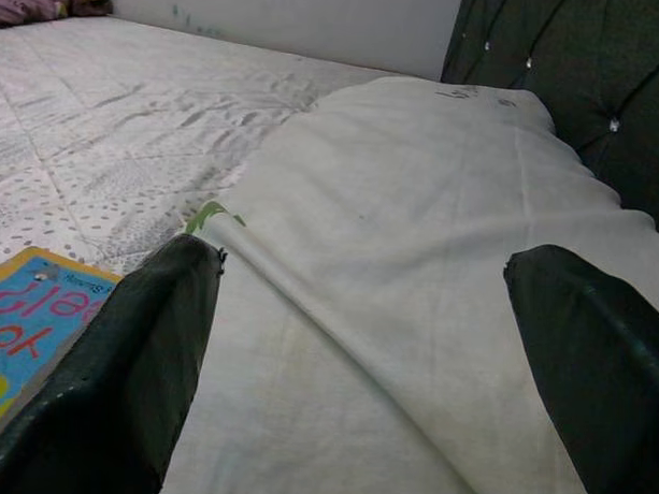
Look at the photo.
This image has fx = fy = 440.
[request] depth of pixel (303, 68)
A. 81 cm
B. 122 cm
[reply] B
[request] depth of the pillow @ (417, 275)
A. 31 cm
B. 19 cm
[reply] B
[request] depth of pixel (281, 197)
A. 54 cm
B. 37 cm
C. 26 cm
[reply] C
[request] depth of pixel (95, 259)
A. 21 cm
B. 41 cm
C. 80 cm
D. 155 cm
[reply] B
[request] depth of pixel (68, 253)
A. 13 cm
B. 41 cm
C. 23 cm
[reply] B
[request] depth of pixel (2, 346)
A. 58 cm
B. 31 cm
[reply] B
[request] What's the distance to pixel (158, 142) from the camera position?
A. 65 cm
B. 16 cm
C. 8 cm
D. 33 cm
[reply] A
